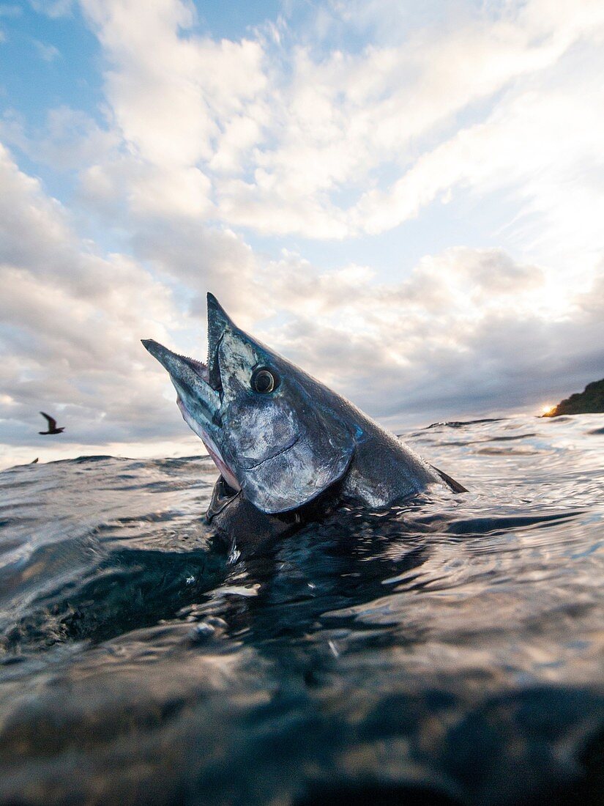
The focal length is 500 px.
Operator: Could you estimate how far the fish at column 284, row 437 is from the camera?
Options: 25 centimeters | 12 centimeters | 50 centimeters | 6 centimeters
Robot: 50 centimeters
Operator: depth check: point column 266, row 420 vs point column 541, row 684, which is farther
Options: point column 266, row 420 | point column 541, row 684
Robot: point column 266, row 420
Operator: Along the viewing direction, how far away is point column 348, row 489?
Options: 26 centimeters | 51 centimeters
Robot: 51 centimeters
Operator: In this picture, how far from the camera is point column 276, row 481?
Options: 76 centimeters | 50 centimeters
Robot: 50 centimeters
